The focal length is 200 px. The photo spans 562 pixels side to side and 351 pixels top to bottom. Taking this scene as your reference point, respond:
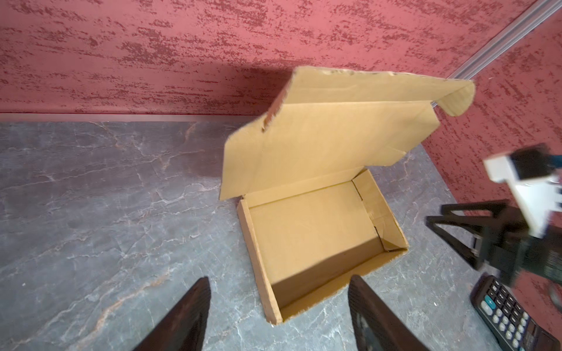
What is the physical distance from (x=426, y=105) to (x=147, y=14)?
39.4cm

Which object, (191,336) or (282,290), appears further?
(282,290)

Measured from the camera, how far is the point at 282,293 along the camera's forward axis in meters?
0.307

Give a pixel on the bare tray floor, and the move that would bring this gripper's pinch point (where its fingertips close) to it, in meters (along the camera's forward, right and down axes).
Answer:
[313,231], offset (0.278, 0.066, 0.052)

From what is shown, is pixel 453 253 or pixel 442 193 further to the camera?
pixel 442 193

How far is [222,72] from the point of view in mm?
347

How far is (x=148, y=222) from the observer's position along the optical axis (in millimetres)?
288

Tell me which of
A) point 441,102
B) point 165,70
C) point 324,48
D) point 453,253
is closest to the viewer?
point 441,102

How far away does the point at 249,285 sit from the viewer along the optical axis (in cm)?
29.8

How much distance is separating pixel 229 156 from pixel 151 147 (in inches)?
8.83

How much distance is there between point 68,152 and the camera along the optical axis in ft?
0.953

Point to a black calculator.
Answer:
(511,316)

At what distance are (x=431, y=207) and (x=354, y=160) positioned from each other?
33.4cm

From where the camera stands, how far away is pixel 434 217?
0.987 feet

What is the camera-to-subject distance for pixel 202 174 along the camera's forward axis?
34.6cm

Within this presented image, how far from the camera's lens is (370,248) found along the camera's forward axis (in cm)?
40.1

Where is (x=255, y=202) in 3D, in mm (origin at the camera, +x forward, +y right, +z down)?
(345, -41, 46)

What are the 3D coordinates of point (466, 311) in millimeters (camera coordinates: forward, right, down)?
(415, 395, 271)

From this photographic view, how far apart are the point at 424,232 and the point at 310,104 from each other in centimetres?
47.0
